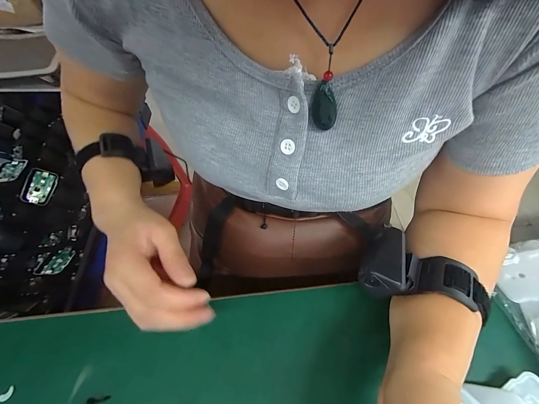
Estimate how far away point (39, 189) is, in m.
0.51
